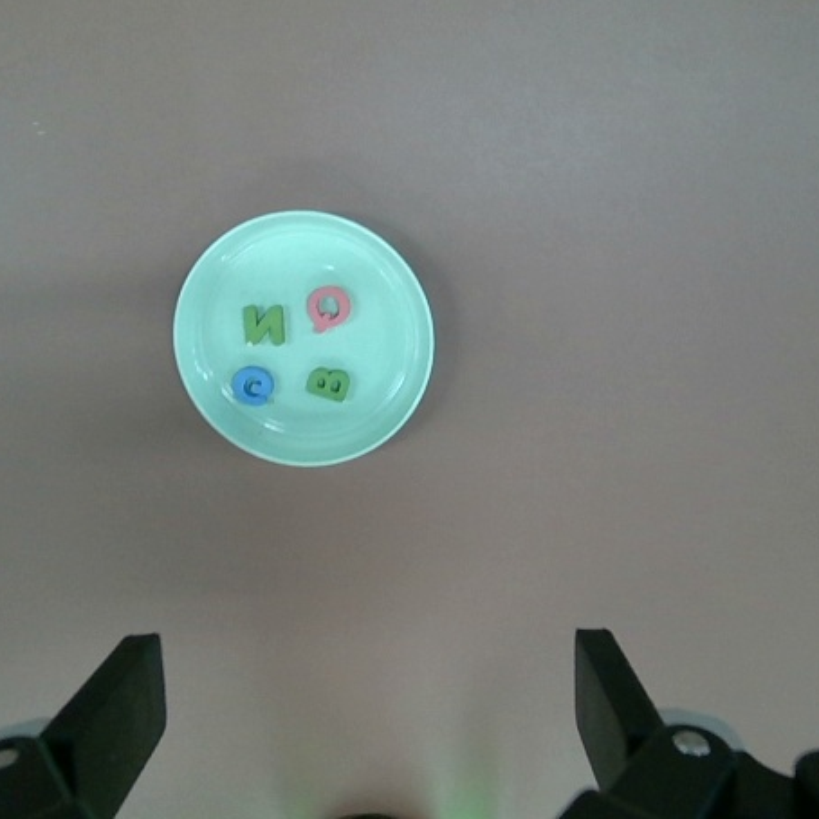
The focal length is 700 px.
(1) Checking alignment with the mint plate at pixel (303, 251): does the arm go left or right?
Solution: left
(2) How big a vertical shift, in the gripper's frame, aims the gripper at the mint plate at pixel (303, 251)? Answer in centimetres. Roughly is fine. Positive means up.
Solution: +12
(3) How far does the camera sit from the mint plate at pixel (303, 251)? Answer in centimetres. Roughly is fine.
Solution: 53
